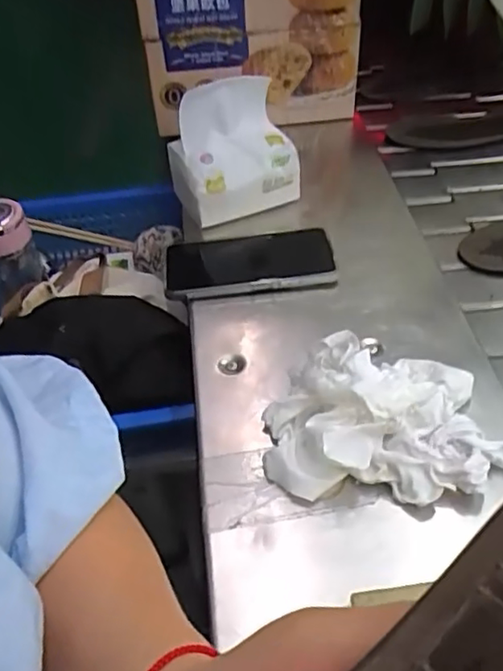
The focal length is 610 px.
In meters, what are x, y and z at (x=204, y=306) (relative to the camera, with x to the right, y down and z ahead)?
(-0.044, -0.027, 0.576)

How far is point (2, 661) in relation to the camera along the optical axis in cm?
21.2

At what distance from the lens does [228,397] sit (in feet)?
1.631

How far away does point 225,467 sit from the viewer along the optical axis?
1.470ft

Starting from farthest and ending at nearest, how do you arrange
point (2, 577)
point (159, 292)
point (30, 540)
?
point (159, 292) > point (30, 540) > point (2, 577)

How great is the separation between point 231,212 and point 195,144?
7.9 cm

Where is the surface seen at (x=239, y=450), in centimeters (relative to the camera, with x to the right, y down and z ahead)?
(-0.9, 8.7, 45.8)

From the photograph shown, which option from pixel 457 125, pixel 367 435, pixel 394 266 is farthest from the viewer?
pixel 457 125

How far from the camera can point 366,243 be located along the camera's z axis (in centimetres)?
64.9

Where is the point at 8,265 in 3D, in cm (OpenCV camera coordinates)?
(-27.1, -7.9, 67.9)

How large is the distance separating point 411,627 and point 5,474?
0.667 ft

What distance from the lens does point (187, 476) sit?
2.084 feet

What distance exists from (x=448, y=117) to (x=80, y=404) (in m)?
0.784

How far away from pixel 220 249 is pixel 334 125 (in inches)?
12.95

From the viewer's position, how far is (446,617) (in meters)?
0.116

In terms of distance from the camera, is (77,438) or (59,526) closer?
(59,526)

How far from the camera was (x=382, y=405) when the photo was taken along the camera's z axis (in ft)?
1.378

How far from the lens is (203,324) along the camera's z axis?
56.1 centimetres

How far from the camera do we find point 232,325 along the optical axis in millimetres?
559

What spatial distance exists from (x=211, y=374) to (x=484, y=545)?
0.410m

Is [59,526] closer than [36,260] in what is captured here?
Yes

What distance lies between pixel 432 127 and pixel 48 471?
79.6 centimetres
